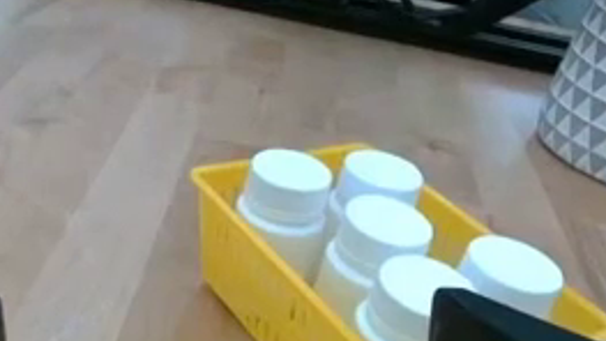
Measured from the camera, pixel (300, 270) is 0.349 m away.
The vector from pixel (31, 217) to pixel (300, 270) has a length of 0.155 m.
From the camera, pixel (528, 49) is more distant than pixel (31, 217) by 0.421 m.
